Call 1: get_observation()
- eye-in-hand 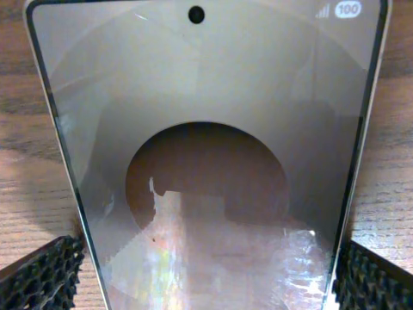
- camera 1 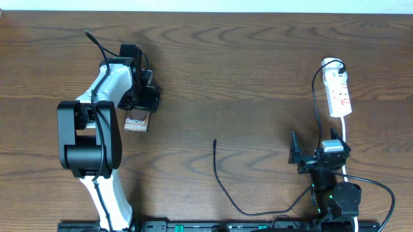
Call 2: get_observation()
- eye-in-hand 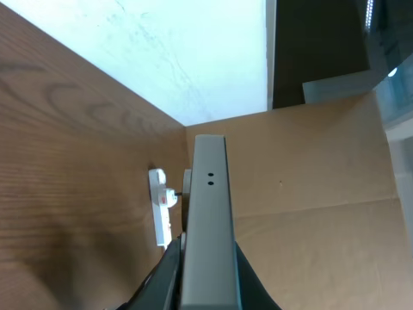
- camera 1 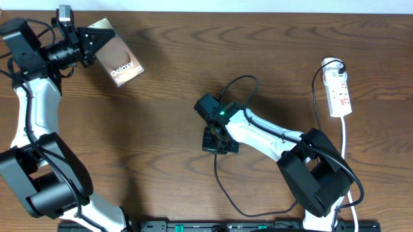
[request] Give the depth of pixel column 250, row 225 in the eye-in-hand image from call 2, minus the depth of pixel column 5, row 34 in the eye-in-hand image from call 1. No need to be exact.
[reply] 1.03 meters
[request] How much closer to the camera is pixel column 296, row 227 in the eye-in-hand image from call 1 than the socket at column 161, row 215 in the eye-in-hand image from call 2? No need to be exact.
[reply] 0.66 meters
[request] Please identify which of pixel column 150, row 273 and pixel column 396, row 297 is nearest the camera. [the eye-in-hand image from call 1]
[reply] pixel column 396, row 297
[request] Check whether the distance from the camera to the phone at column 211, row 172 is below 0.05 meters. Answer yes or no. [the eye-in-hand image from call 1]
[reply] no
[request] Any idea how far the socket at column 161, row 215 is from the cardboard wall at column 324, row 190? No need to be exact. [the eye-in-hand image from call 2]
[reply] ~0.64 meters
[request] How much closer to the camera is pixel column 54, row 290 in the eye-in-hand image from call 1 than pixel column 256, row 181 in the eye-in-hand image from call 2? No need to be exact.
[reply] 1.04 meters
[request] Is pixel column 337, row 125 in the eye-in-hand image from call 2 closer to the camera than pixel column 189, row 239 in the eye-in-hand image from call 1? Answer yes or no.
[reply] no
